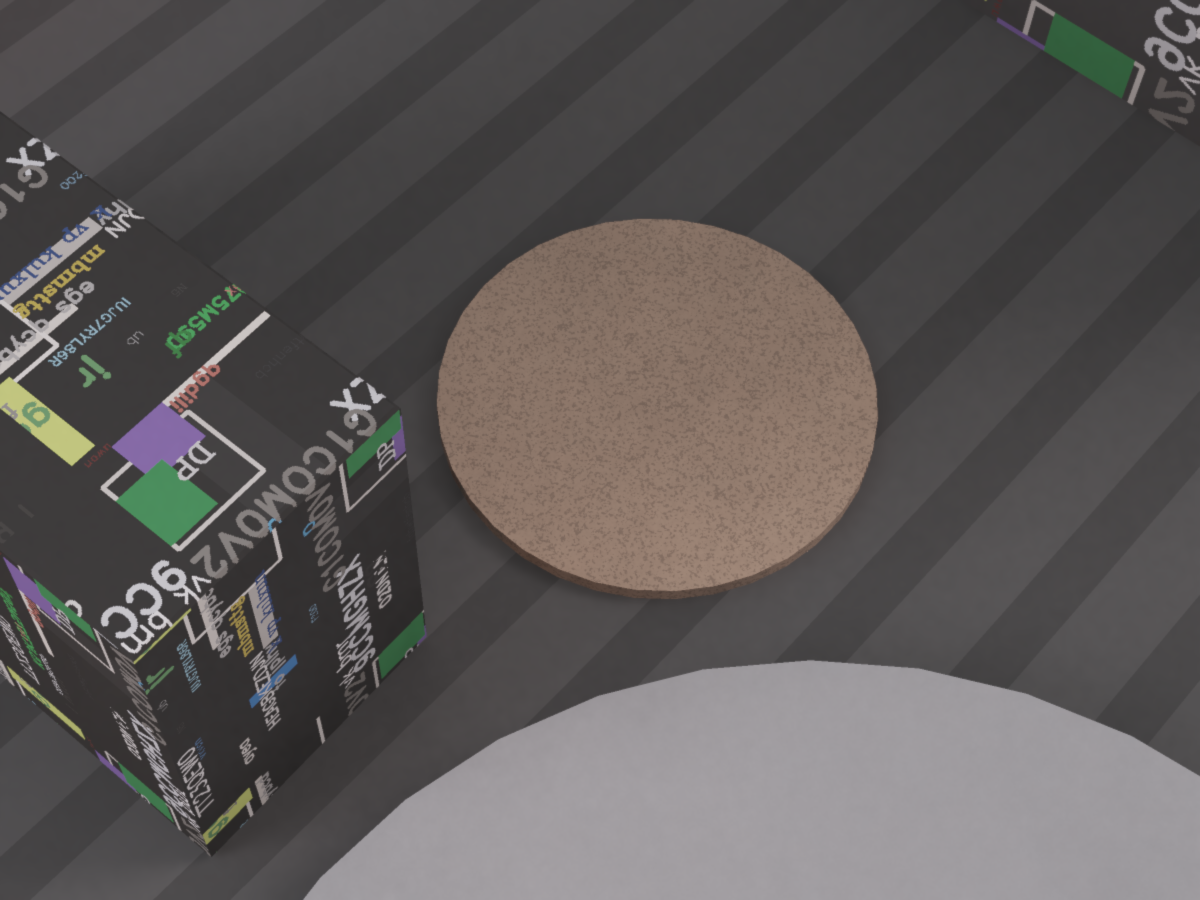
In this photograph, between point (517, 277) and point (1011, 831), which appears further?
point (517, 277)

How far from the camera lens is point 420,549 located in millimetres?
469

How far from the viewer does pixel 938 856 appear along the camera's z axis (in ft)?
1.391

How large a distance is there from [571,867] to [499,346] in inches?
5.25

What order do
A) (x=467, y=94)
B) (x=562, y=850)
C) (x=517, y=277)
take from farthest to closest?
(x=467, y=94)
(x=517, y=277)
(x=562, y=850)

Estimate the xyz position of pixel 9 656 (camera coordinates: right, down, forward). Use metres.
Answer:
(-0.122, 0.043, 0.427)

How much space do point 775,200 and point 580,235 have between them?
0.052 m

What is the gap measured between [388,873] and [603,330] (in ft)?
0.485

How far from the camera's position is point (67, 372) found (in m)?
0.378

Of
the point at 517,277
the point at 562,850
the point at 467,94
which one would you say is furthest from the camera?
the point at 467,94

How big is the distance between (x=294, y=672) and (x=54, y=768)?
0.225 ft

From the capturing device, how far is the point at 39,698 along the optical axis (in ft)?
1.437

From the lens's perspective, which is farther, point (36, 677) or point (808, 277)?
point (808, 277)

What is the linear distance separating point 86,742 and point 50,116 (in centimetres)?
17.9

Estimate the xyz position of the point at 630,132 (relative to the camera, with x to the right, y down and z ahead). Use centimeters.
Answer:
(0.8, -8.2, 53.3)

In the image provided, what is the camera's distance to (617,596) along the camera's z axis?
1.523 ft

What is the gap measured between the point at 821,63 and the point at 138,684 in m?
0.273

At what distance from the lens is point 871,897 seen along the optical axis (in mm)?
422

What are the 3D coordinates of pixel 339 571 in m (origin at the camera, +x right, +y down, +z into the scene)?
(-0.050, 0.023, 0.397)

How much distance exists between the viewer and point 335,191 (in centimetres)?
52.1

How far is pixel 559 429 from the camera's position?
482 millimetres

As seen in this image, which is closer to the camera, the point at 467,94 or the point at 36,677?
the point at 36,677

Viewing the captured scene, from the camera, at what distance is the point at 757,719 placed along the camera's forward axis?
43.1 centimetres
